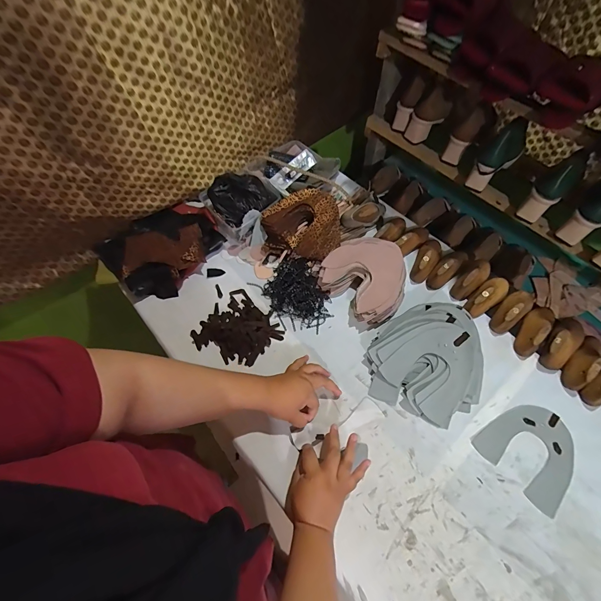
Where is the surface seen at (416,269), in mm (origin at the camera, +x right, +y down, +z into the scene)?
(276, -73, 741)

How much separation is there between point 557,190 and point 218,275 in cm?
76.9

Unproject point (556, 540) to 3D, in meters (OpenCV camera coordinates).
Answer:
(0.418, 0.392, 0.510)

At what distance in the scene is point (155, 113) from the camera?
678mm

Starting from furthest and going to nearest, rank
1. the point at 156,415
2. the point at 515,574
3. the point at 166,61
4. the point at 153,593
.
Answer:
the point at 166,61, the point at 515,574, the point at 156,415, the point at 153,593

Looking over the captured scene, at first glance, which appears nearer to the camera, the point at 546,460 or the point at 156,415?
the point at 156,415

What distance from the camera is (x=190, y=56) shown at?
2.113 feet

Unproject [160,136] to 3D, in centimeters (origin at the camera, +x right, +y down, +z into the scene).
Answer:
(-32.1, -37.7, 71.4)

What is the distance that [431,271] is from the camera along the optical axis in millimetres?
763

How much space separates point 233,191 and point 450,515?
794 millimetres

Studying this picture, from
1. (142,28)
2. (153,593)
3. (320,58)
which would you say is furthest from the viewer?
(320,58)

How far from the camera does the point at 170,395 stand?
41.3 centimetres

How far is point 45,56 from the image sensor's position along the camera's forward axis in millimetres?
507

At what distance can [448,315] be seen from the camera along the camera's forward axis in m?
0.631

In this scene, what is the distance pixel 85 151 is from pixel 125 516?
689mm

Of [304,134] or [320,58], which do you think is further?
[304,134]

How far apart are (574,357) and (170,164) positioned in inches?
39.41

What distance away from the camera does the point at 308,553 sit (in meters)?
0.424

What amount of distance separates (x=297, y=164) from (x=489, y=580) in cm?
95.9

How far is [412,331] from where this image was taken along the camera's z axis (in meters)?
0.631

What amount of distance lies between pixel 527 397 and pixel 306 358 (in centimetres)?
44.6

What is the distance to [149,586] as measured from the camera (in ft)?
0.675

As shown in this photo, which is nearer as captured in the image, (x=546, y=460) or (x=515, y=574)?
(x=515, y=574)
